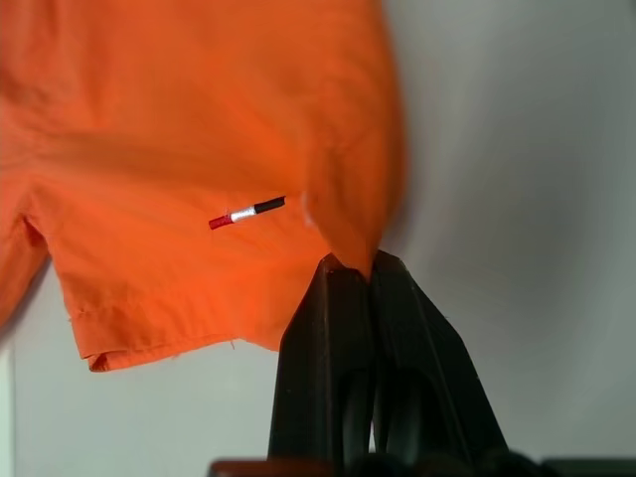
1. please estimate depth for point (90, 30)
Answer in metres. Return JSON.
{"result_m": 0.217}
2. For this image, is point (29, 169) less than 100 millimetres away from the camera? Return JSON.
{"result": false}
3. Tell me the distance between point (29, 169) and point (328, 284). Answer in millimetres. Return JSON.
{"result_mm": 231}
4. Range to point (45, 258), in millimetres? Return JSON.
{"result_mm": 251}
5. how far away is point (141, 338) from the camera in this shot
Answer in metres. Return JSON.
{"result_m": 0.187}
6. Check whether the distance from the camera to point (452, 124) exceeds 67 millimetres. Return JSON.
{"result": true}
